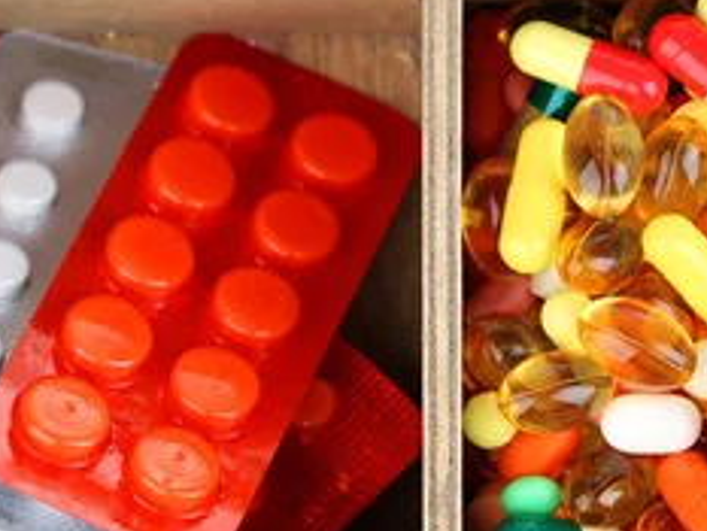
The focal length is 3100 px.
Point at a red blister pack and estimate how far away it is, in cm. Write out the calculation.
Location: (198, 301)
Endpoints: (77, 514), (320, 77)
Span in pixels = √((320 − 77)² + (514 − 77)²) = 500 px
True span ≈ 7.4 cm
Distance from the camera = focal length × true span ÷ span in pixels = 3100 × 7.4 ÷ 500 = 45.9 cm
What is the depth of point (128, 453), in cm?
45.5
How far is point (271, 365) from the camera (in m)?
0.463
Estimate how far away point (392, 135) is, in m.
0.482
